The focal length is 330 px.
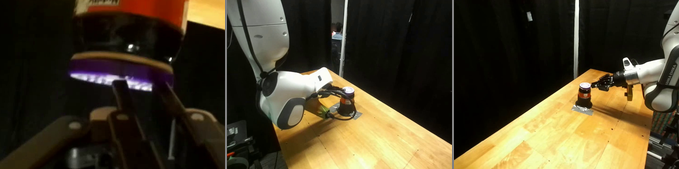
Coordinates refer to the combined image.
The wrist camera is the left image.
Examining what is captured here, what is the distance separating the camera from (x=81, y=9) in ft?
0.612

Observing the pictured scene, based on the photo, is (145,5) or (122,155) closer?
(122,155)

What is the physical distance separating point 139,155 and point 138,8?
0.098 metres

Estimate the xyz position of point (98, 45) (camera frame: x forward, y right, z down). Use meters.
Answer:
(0.181, -0.008, -0.022)

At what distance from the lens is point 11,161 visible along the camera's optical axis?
100mm

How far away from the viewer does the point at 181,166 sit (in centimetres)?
13.8

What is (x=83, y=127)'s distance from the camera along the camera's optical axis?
0.123 meters

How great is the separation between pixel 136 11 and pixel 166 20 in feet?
0.062

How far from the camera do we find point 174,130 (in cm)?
14.4

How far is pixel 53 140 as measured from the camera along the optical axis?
112 mm

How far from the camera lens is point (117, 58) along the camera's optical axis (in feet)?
0.579

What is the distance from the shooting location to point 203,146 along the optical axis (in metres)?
0.109

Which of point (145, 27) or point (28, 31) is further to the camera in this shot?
point (28, 31)

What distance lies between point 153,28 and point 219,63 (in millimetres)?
647

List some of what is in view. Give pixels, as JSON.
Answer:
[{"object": "thin tan ring", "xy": [122, 56]}]

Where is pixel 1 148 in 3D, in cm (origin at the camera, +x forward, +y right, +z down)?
(62.1, -21.0, 12.1)

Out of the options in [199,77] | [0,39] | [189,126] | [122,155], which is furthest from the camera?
[199,77]

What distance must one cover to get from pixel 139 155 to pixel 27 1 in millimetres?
589
